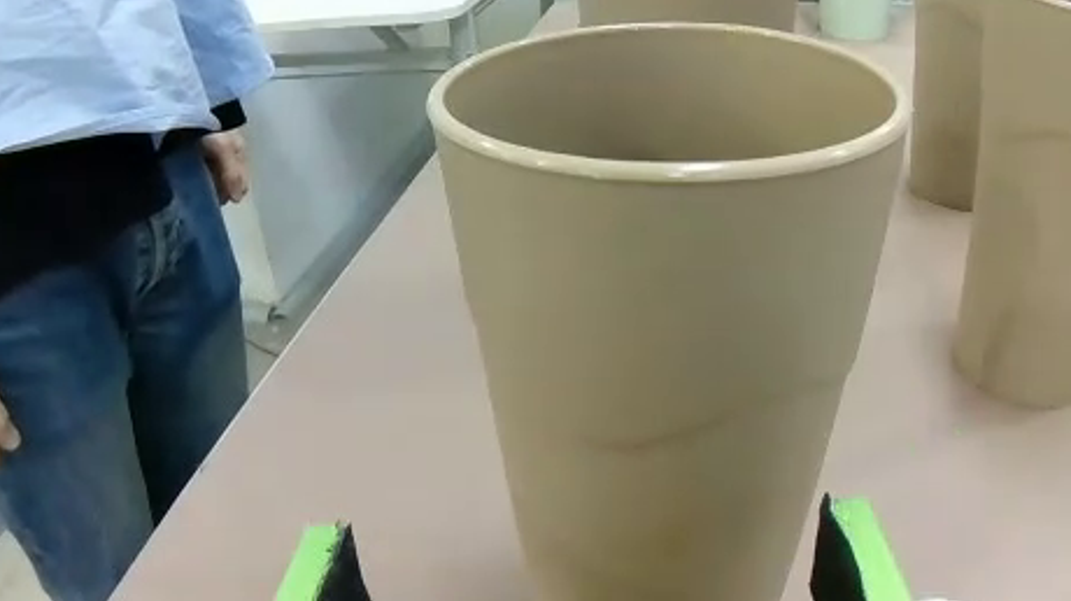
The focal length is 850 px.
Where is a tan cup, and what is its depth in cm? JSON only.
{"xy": [674, 189], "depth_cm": 11.7}
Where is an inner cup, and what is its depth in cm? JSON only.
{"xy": [627, 101], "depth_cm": 19.5}
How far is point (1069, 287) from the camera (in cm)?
26.0
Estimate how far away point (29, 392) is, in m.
0.526
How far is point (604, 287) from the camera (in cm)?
13.1
